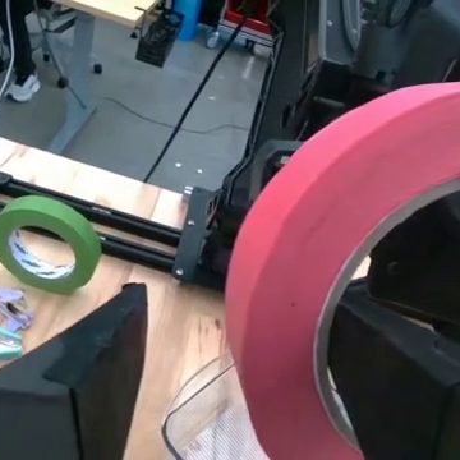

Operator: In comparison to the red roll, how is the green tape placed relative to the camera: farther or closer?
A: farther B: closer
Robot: A
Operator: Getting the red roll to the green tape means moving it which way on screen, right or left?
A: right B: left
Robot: B
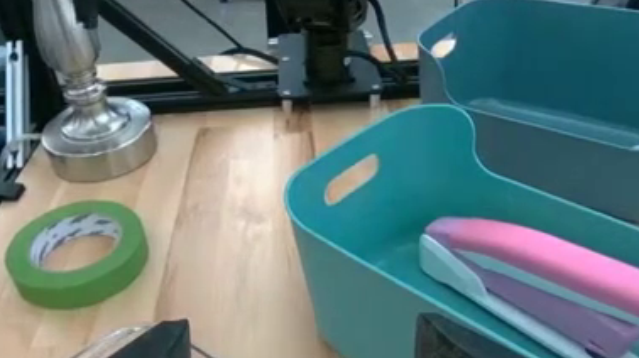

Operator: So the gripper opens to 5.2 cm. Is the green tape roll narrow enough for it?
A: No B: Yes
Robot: A
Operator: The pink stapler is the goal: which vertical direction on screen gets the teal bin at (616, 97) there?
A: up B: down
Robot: B
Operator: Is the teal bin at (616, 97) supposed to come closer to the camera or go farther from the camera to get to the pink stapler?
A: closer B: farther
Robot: A
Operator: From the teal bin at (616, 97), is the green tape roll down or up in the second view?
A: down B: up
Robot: A
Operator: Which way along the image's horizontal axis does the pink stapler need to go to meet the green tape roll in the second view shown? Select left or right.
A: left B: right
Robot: A
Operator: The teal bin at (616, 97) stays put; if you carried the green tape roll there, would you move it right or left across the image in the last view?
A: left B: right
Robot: B
